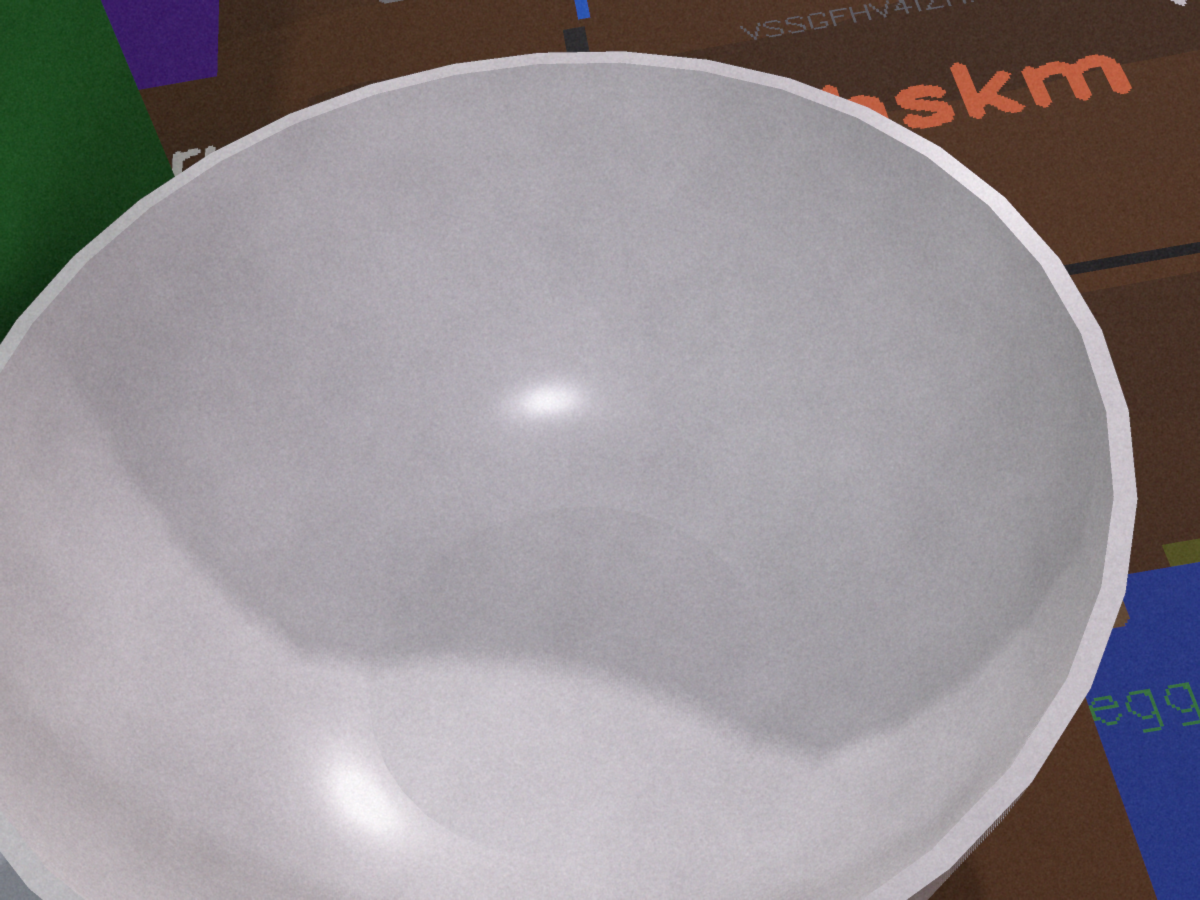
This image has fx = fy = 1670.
Measured in 3D, the distance from the bowl at (551, 504) to the spot at pixel (90, 332) is nine centimetres.
Between the bowl at (551, 504) and the spot at pixel (620, 898), the greater distance from the camera belongs to the bowl at (551, 504).
Along the camera's viewing axis, the spot at pixel (767, 750) is twenty-seven centimetres out.
The depth of the spot at pixel (1000, 176) is thirty-six centimetres.
The direct distance between the spot at pixel (767, 750) and the spot at pixel (1000, 176) works out to fifteen centimetres.
From the lens, the spot at pixel (808, 274) is about twenty-nine centimetres away.
The camera is separated from the spot at pixel (158, 701) by twenty-seven centimetres.
